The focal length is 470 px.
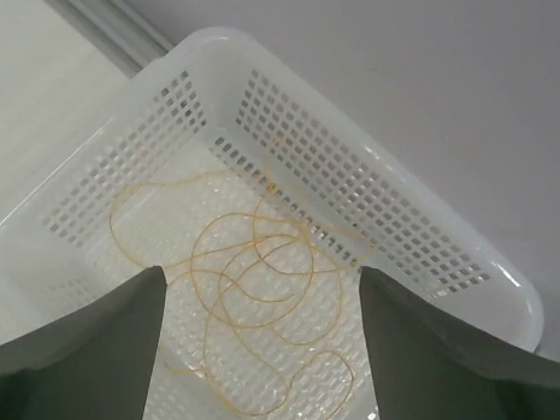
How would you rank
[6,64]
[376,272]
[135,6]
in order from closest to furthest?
[376,272], [6,64], [135,6]

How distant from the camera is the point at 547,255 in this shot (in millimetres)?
311

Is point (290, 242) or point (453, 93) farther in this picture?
point (290, 242)

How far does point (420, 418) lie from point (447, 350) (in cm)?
1.8

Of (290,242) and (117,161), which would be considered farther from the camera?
(290,242)

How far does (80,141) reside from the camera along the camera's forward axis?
1.111 ft

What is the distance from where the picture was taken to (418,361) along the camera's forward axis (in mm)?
92

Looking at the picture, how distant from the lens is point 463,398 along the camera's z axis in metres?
0.07

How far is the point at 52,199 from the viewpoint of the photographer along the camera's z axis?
1.122 ft

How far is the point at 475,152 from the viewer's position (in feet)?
0.93

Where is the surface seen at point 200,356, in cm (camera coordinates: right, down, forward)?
(-7.0, 12.9, 40.5)

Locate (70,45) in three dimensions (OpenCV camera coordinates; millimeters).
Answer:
(-208, -163, 461)

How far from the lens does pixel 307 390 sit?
40.9 cm

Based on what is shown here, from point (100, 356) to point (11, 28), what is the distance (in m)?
0.48

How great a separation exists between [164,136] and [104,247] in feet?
0.37

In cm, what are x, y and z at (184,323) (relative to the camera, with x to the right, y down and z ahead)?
(-8.4, 10.0, 41.0)

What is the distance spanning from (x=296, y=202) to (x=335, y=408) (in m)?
0.19

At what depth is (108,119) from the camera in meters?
0.34

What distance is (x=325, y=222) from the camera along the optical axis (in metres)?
0.44

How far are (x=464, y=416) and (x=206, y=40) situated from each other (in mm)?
348

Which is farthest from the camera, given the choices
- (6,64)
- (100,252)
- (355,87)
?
(6,64)

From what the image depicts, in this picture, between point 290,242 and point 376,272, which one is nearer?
point 376,272

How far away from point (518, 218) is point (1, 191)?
0.43 metres
